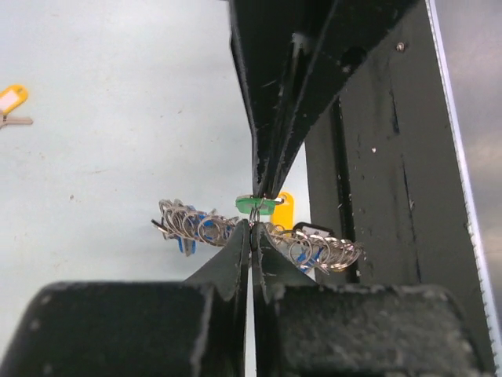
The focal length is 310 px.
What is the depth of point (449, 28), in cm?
36.2
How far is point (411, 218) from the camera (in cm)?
31.4
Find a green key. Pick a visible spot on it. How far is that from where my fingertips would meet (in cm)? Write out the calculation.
Where the fingertips would meet: at (250, 227), depth ≈ 14.9 cm
Green key: at (255, 205), depth ≈ 15.3 cm
Forward = object depth - fingertip depth = 15.3 - 14.9 = 0.4 cm
Right of the fingertips ≈ 0.3 cm
Down from the fingertips ≈ -1.0 cm
Total distance = √(forward² + right² + down²) = √(0.4² + 0.3² + (-1.0)²) = 1.1 cm
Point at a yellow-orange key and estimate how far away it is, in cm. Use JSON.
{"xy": [11, 99], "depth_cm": 34.2}
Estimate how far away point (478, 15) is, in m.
0.366
